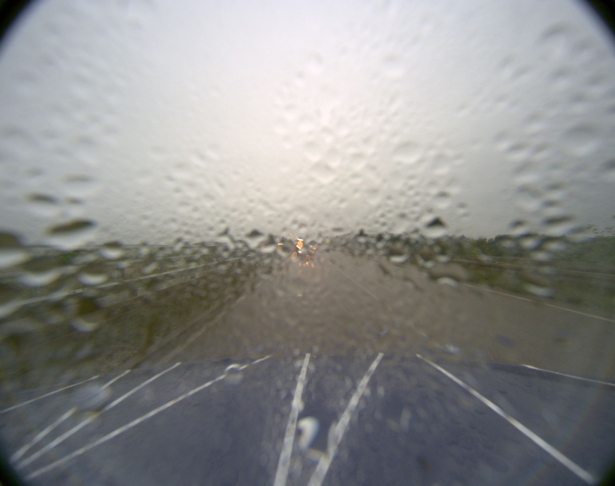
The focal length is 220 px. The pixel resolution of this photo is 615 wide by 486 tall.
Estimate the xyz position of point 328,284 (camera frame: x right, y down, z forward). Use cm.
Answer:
(82, 159, 876)

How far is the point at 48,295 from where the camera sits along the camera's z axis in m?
5.61

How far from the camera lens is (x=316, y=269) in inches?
543

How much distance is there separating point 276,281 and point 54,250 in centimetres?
1388

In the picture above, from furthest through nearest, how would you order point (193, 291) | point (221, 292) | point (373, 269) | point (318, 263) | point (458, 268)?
point (318, 263) → point (373, 269) → point (458, 268) → point (221, 292) → point (193, 291)

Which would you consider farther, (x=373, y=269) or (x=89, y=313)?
(x=373, y=269)

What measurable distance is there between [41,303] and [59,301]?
1.22 ft

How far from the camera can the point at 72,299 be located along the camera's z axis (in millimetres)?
5779

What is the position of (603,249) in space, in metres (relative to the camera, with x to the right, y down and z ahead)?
(9.70, 0.14, 7.11)

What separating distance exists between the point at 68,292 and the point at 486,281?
42.9 feet

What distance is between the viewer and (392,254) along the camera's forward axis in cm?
1722

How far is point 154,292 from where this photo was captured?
14.1 feet

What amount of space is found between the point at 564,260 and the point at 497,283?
4.36m

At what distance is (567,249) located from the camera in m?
8.86

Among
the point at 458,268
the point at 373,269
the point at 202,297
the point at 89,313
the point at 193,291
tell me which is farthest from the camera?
the point at 373,269

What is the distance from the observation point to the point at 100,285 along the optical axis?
7.24 m

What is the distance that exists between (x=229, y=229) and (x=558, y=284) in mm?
14414

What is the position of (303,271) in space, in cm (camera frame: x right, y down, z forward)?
(-33, 155, 1271)

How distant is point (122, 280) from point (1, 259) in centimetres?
359

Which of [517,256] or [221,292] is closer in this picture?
[221,292]

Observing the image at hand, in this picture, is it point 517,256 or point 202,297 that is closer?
point 202,297

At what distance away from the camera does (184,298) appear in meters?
4.88

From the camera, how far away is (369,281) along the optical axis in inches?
368
